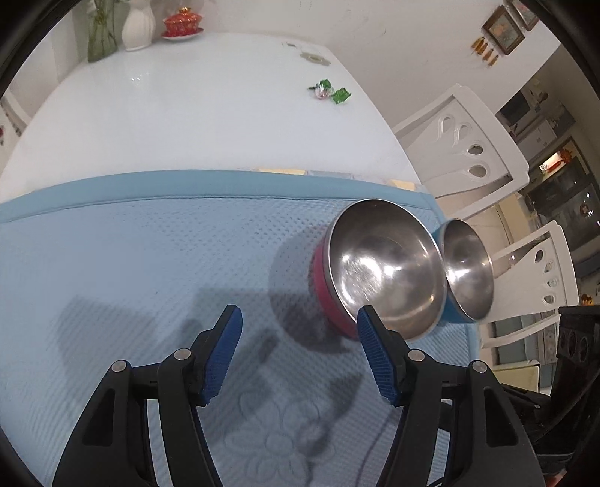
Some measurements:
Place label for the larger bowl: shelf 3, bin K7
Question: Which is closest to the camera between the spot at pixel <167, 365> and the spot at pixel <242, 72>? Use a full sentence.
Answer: Comparing the spot at pixel <167, 365> and the spot at pixel <242, 72>, the smaller distance from the camera belongs to the spot at pixel <167, 365>.

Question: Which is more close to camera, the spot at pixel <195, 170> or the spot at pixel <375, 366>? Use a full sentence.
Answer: In the comparison between the spot at pixel <195, 170> and the spot at pixel <375, 366>, the closer to the camera is the spot at pixel <375, 366>.

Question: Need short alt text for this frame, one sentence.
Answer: A two-fingered gripper is held over a table with two shiny metal bowls on it.

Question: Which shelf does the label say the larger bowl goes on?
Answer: Shelf 3

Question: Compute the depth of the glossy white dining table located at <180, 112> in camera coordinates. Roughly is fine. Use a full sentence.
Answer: From where the picture was taken, the glossy white dining table located at <180, 112> is about 25 centimetres away.

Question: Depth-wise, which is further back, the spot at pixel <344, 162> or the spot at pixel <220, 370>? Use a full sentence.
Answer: Between the spot at pixel <344, 162> and the spot at pixel <220, 370>, the one lying at greater depth is the spot at pixel <344, 162>.

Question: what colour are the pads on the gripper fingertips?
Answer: Blue

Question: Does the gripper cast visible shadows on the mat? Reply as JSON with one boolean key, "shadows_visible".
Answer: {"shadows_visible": true}

